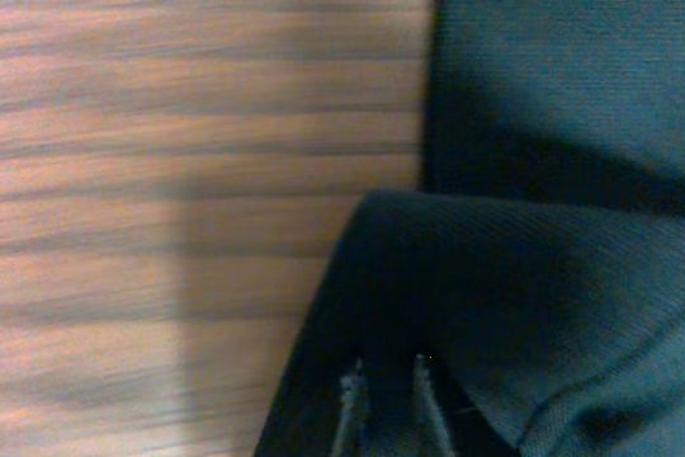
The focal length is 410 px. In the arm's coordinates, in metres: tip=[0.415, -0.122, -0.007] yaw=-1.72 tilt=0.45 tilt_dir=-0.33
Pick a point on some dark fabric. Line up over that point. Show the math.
Dark fabric: at (579, 268)
Where the gripper would land: (383, 368)
Gap right in the picture ≈ 0.050 m
Gap up in the picture ≈ 0.024 m
Picture right, in the arm's axes = (cos(yaw), sin(yaw)) = (cos(-1.72), sin(-1.72)) = (-0.149, -0.989)
Picture up, in the arm's axes = (-sin(yaw), cos(yaw)) = (0.989, -0.149)
Move = gap right × picture right + gap up × picture up = 0.050 × (-0.149, -0.989) + 0.024 × (0.989, -0.149) = (0.016, -0.053) m
New position = tip + move = (0.415, -0.122) + (0.016, -0.053) = (0.431, -0.175) m
Length of the move = √(0.016² + (-0.053)²) = 0.055 m
Lined up before moving (within 0.02 m)? 0.055 ≥ 0.02, so no
